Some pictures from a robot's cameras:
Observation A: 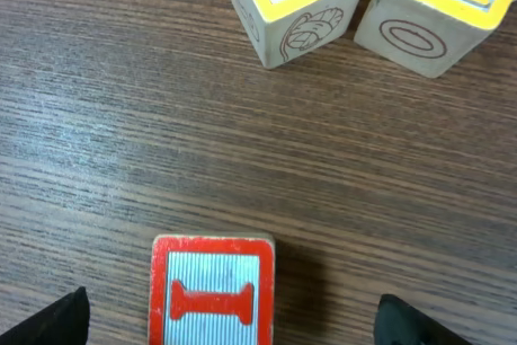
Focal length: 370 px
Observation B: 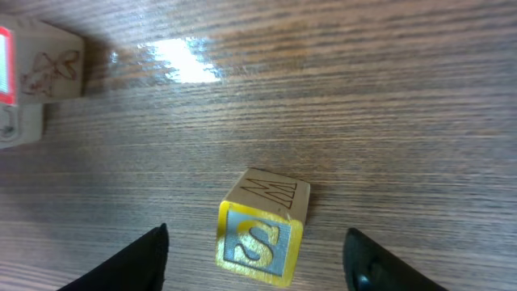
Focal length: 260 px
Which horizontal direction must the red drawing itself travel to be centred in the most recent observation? right
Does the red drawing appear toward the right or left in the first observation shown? right
